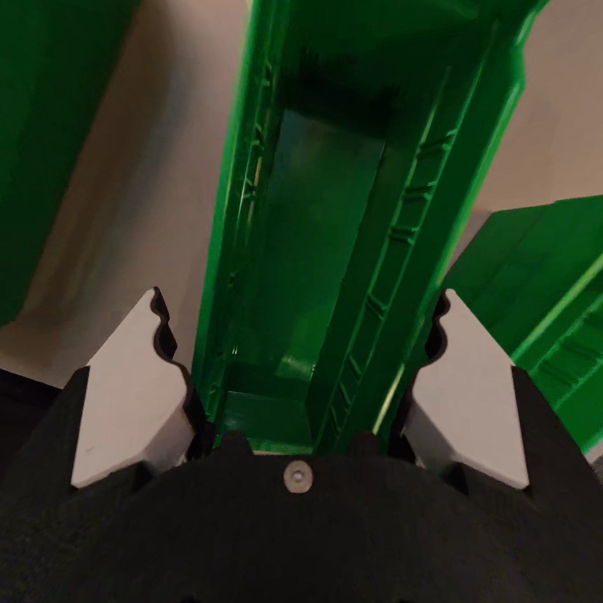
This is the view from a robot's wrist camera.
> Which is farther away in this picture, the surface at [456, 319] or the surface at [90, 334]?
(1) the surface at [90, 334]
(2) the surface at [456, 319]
1
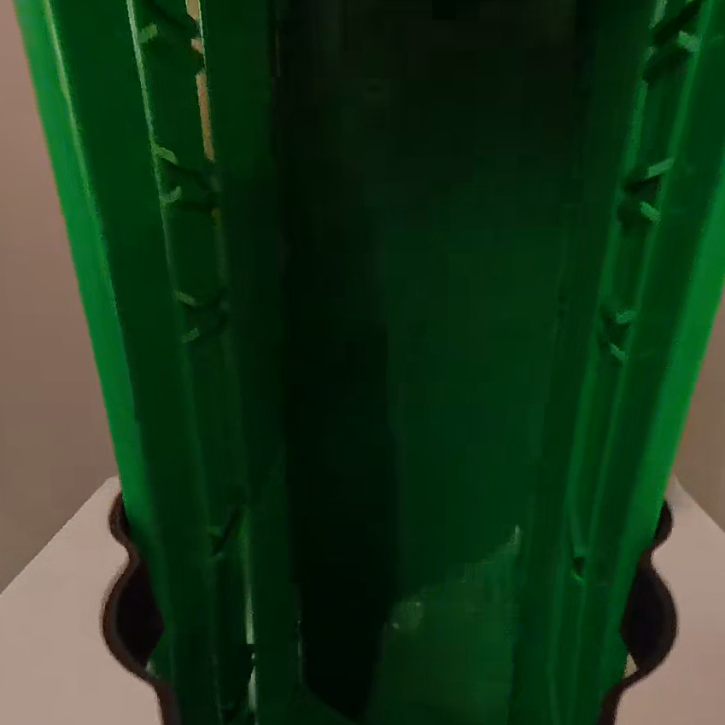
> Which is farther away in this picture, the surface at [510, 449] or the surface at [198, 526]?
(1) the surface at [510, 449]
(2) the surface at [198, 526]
1
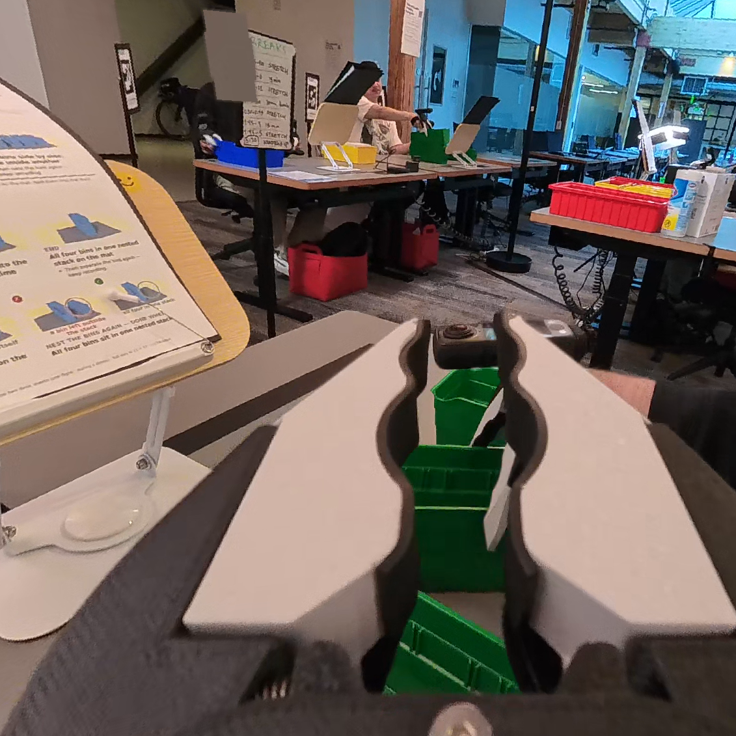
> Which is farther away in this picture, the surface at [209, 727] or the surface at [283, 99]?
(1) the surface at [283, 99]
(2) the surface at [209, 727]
1
